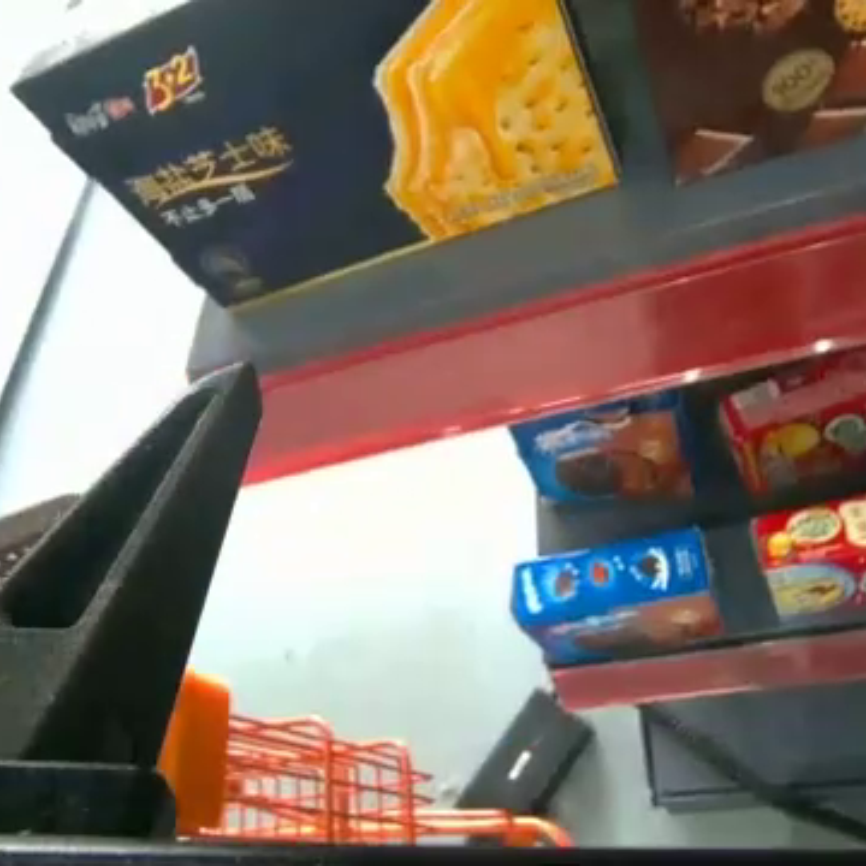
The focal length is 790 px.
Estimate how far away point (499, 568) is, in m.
1.347
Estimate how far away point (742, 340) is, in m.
0.256
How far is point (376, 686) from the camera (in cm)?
131.4
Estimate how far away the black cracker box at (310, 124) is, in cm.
25.9
